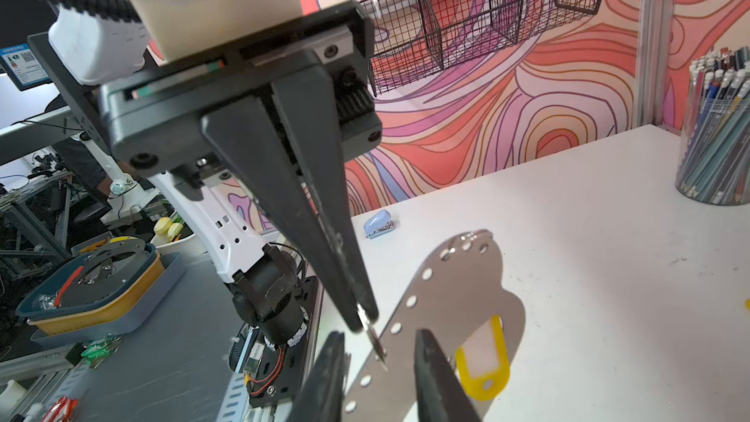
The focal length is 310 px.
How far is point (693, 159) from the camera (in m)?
0.44
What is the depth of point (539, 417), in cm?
30.9
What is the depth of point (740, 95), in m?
0.37
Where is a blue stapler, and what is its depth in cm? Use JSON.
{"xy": [379, 225], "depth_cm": 61.7}
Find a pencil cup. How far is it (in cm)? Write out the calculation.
Pixel: (727, 127)
Opposite edges: (717, 204), (735, 98)
Size in the image = sqrt((735 - 717)^2 + (204 - 98)^2) = 108 px
Actual size ≈ 14.5 cm
Distance from the camera = focal length * actual size / size in the image = 310 * 14.5 / 108 = 41.6 cm
